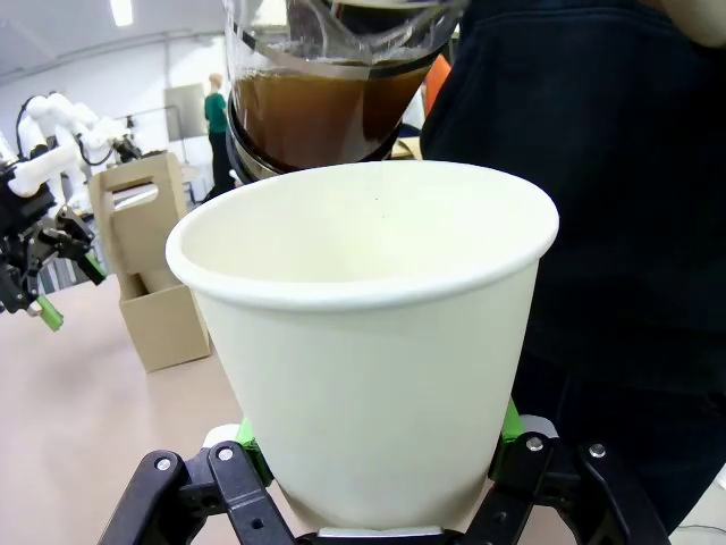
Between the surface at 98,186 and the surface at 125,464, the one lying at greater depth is the surface at 98,186.
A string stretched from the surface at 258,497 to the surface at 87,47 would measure 606 centimeters.
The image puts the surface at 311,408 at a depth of 7 centimeters.
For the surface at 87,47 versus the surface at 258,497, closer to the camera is the surface at 258,497.
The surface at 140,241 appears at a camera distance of 45 centimeters.
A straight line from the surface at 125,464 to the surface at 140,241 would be 27 centimeters long.
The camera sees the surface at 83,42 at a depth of 366 centimeters.
